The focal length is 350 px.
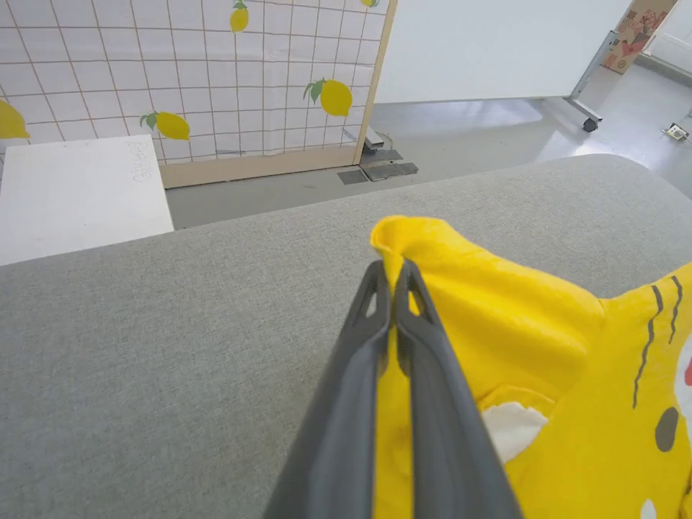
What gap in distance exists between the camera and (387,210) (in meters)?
0.352

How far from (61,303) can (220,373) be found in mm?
118

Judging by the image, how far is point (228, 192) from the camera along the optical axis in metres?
0.827

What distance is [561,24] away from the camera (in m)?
1.093

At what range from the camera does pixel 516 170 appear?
0.470 metres

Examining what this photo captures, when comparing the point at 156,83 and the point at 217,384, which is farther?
the point at 156,83

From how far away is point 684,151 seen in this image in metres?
1.539

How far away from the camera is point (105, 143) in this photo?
0.644m

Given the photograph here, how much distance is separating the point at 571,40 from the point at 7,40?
61.25 inches

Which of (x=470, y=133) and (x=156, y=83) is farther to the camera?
(x=470, y=133)

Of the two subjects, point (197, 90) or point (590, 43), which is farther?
point (590, 43)

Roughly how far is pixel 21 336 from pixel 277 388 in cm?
15.7

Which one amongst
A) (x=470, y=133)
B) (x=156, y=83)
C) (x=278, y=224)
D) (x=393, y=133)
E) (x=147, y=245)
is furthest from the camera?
(x=470, y=133)

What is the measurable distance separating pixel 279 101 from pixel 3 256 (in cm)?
51.4

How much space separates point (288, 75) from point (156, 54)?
0.748ft

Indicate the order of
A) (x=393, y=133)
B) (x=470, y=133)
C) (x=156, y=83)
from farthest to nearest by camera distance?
(x=470, y=133) → (x=393, y=133) → (x=156, y=83)

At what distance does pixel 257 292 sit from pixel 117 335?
0.088m

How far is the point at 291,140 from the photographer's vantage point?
81.7 cm

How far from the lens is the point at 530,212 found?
38.6cm

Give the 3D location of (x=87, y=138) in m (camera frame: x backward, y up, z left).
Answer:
(-0.636, 0.212, 0.452)

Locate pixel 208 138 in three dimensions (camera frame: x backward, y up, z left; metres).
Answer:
(-0.732, 0.249, 0.279)

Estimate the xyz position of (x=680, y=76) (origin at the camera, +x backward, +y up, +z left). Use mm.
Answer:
(-2244, 1353, -2469)

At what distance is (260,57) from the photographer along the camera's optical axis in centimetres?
64.6
